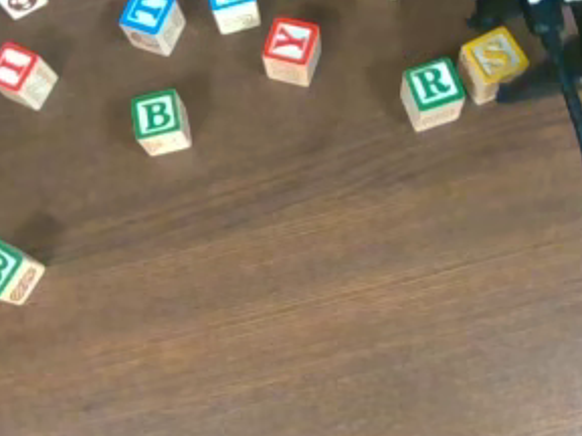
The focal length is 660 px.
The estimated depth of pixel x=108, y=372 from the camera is 408 mm.
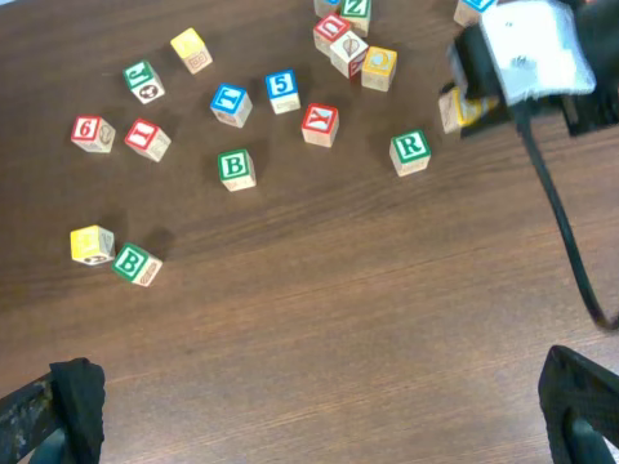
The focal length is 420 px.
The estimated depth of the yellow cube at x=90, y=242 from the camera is 418 mm.
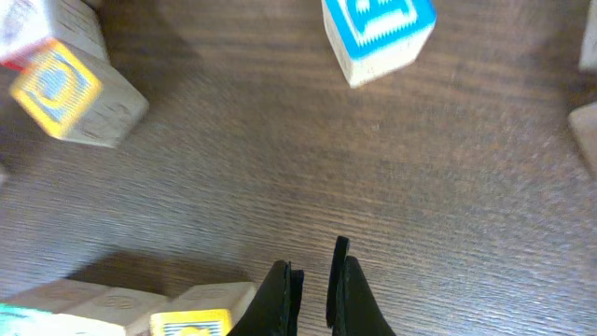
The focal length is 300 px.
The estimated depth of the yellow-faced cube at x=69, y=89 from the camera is 120 mm.
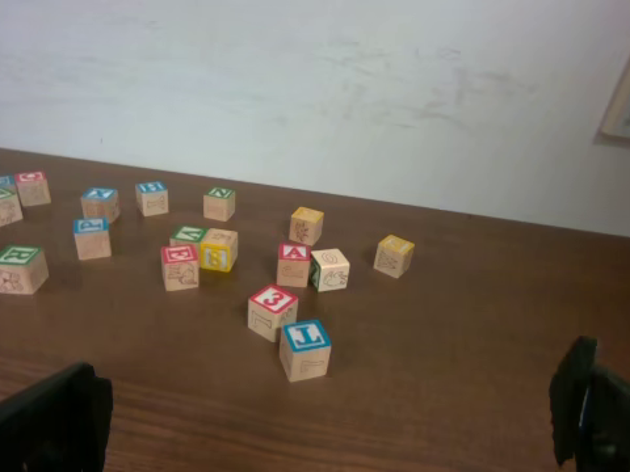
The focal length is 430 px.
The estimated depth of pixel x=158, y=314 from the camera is 364 mm.
